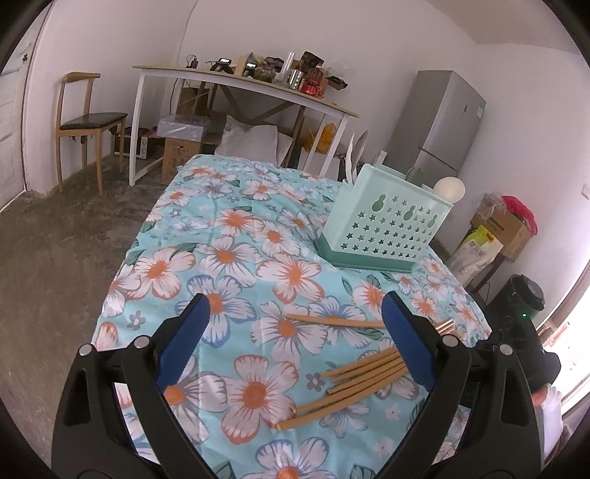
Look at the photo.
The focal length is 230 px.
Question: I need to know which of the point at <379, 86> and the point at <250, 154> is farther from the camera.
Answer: the point at <379, 86>

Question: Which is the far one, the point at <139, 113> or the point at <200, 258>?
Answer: the point at <139, 113>

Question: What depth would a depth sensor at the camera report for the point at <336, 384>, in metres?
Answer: 0.158 m

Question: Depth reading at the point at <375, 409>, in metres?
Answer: 0.144 m

